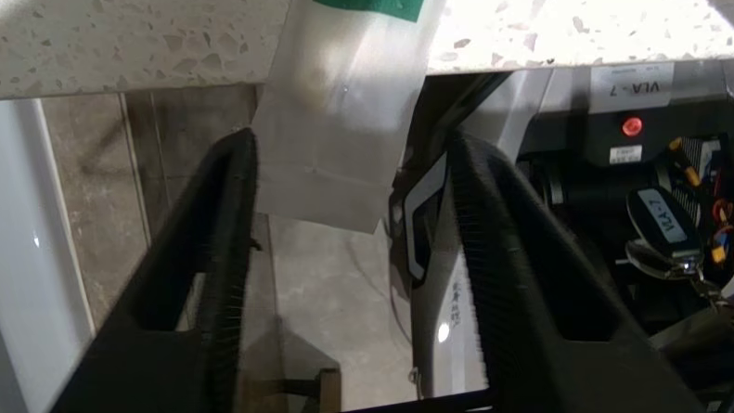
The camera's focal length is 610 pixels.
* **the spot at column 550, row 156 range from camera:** 83 centimetres
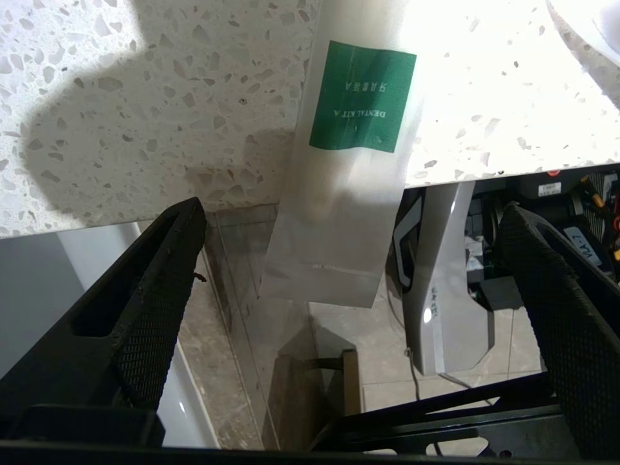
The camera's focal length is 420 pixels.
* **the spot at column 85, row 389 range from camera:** 7 centimetres
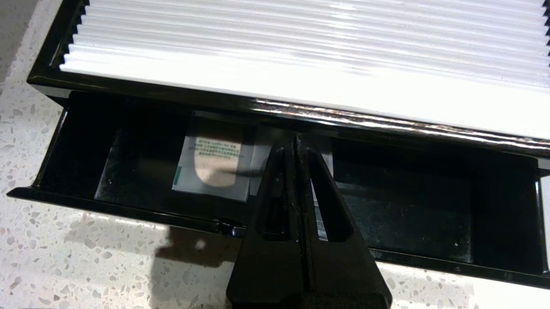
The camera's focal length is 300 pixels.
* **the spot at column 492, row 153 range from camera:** 11 centimetres
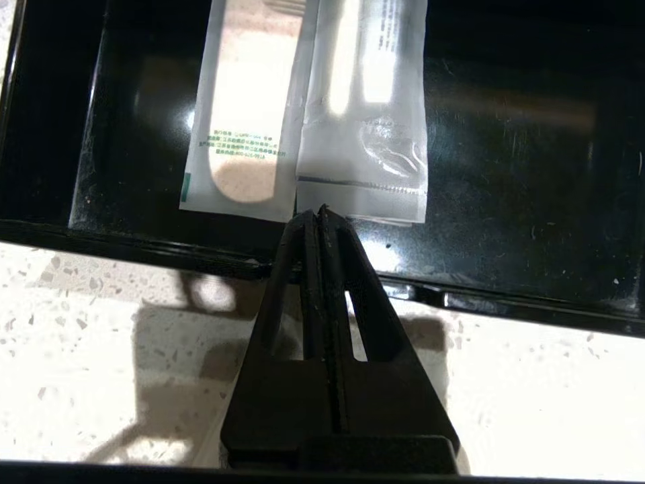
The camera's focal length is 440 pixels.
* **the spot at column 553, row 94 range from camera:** 17 centimetres
